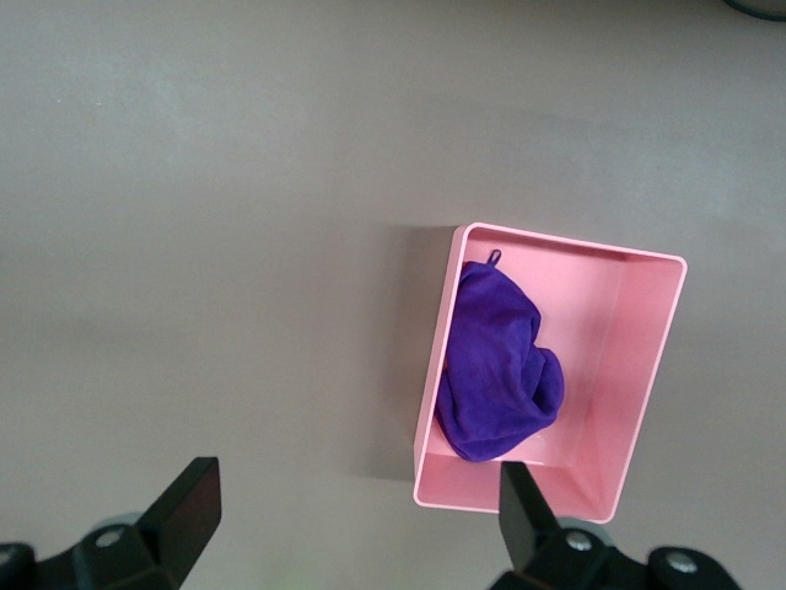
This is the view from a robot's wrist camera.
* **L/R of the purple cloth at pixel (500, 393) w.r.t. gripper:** right
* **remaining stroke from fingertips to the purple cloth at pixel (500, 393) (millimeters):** 406
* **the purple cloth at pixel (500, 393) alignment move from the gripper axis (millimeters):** right: 142, then down: 106
